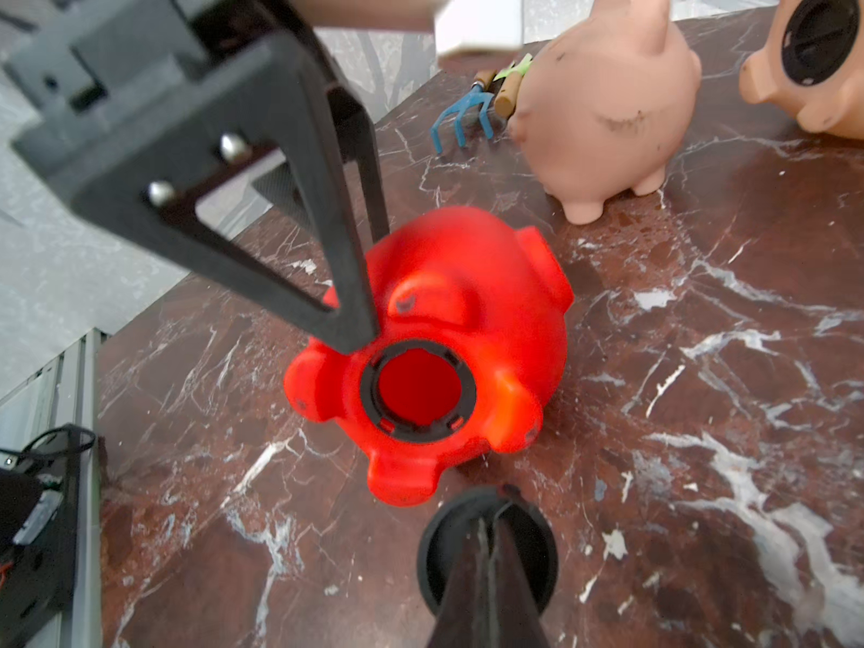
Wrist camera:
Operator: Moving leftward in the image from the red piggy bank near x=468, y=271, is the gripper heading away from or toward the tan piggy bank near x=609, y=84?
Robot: Away from
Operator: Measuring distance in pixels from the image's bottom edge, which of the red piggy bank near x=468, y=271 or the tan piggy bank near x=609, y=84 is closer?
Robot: The red piggy bank
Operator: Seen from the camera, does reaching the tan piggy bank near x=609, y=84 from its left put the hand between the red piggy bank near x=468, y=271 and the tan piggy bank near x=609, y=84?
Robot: Yes
